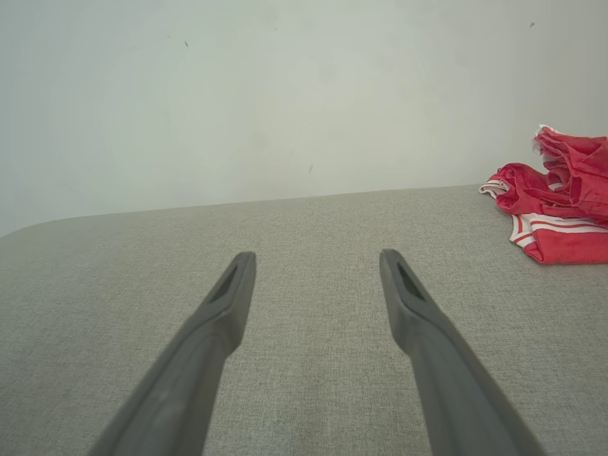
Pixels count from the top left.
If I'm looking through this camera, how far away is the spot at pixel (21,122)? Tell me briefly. I'd say 70.5 cm.
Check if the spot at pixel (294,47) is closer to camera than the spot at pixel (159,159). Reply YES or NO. YES
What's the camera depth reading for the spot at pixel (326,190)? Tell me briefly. About 65.6 cm from the camera.
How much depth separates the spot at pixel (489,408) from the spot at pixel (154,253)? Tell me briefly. By about 29.8 cm.
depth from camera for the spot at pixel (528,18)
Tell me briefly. The camera is 47.5 cm from the spot at pixel (528,18).
